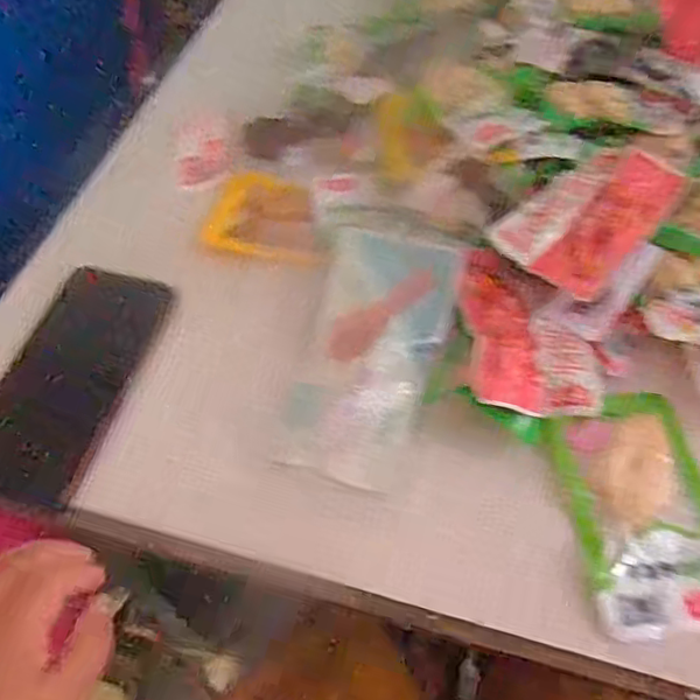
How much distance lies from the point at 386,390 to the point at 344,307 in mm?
65

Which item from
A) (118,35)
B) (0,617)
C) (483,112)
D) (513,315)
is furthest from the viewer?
(118,35)

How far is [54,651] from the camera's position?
0.334m

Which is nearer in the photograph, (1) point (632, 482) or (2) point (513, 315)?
(1) point (632, 482)

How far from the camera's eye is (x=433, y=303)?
442 millimetres

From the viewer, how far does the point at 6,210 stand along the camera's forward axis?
793 mm

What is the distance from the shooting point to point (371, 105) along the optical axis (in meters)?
0.511

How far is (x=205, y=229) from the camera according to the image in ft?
1.630

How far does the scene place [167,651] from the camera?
1.215ft

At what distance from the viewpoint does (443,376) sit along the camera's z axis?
0.419 m

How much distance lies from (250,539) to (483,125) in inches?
12.68

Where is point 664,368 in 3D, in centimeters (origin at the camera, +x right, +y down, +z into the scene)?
(19.4, 1.1, 42.4)

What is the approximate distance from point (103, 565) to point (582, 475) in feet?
0.863

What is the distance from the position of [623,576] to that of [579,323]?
0.151m

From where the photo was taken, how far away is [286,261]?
1.554 feet

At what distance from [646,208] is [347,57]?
266 millimetres

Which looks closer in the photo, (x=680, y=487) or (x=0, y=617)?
(x=0, y=617)

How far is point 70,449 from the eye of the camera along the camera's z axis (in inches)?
16.20

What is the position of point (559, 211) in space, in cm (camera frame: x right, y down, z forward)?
(13.7, -9.0, 45.2)

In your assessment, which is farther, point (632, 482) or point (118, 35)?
point (118, 35)

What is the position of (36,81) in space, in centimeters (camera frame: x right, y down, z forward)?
(-33.4, -28.7, 76.1)

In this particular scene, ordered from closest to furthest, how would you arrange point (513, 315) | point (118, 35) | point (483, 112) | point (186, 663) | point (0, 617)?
point (0, 617), point (186, 663), point (513, 315), point (483, 112), point (118, 35)

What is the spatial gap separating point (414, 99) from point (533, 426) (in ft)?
0.829
